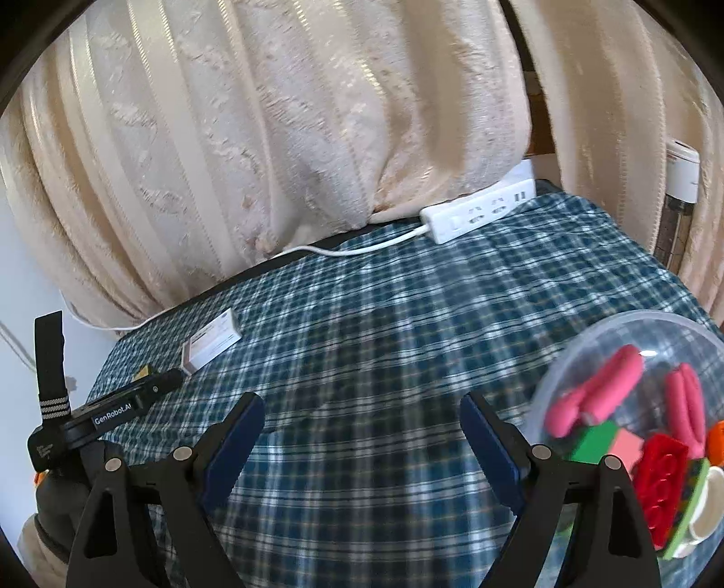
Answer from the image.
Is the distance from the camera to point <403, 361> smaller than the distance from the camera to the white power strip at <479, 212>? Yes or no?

Yes.

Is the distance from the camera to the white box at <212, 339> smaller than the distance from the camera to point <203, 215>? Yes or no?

Yes.

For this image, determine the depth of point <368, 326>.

27.9 centimetres.

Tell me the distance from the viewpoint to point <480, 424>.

8.7 centimetres.

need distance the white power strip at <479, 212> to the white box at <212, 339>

39.3 centimetres.

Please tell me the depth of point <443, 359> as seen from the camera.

21.8 centimetres.

